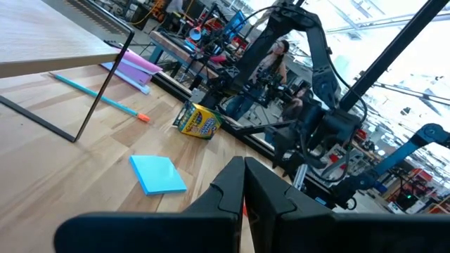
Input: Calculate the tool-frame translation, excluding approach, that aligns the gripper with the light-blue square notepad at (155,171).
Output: left by 5.0 in and down by 5.4 in
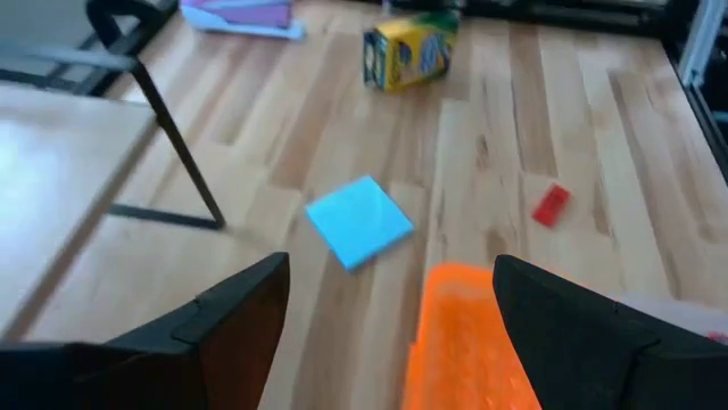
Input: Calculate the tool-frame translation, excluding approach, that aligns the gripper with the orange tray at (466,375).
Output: right by 2.6 in and down by 6.3 in
